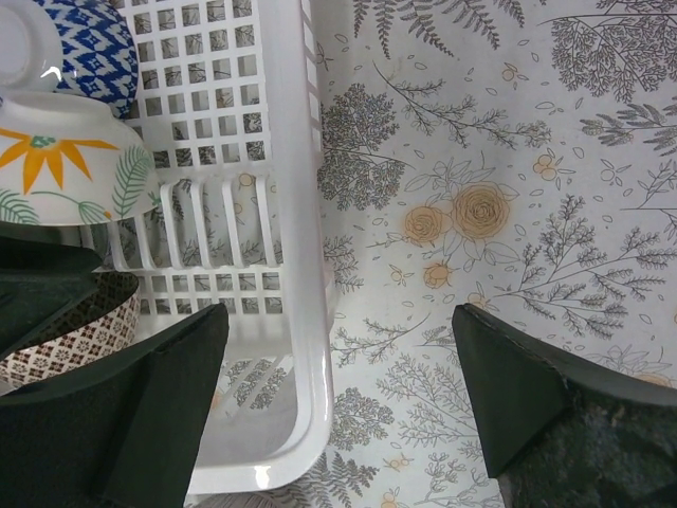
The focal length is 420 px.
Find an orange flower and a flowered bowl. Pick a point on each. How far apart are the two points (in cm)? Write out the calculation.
Orange flower: pixel (438, 275), depth ~ 31.2 cm
Flowered bowl: pixel (76, 168), depth ~ 23.2 cm
Offset across the image ~ 23.1 cm
Depth offset = 31.2 - 23.2 = 8.0 cm
Distance = sqrt(offset across the image**2 + depth offset**2) = sqrt(23.1**2 + 8.0**2) = 24.4 cm
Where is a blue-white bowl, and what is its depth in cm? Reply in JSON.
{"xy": [67, 47], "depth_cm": 27.2}
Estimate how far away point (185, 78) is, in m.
0.306
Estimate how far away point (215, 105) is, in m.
0.307
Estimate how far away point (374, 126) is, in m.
0.300
